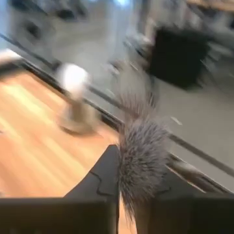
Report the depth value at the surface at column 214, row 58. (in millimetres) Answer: 3140 millimetres
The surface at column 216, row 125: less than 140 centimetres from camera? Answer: no
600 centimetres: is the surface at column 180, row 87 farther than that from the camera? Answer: no
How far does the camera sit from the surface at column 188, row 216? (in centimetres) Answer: 4.6 centimetres
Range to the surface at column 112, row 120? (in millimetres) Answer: 531 millimetres
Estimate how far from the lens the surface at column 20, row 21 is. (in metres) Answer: 2.716 metres
